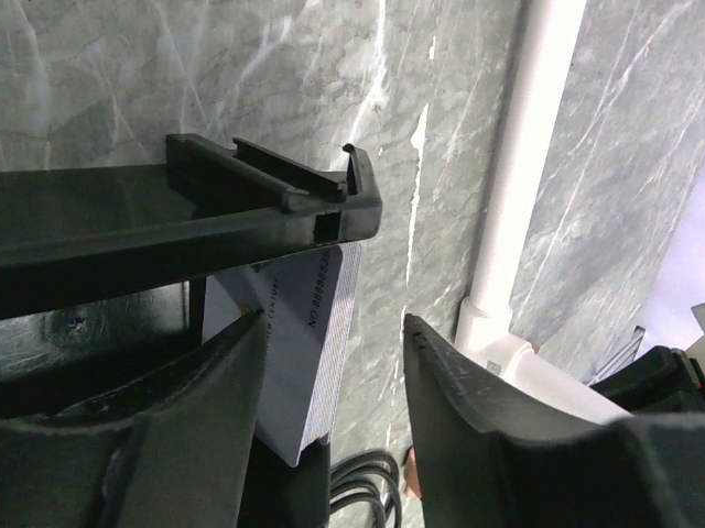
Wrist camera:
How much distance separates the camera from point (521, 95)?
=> Looks like 9.9 in.
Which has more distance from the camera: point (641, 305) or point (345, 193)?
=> It's point (641, 305).
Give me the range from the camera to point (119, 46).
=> Point (119, 46) sits about 5.2 in away.
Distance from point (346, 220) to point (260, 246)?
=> About 0.9 in.
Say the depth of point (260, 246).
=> Maybe 4.1 in.
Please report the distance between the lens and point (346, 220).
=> Looks like 4.5 in.
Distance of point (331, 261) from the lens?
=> The camera is 5.2 in from point (331, 261).
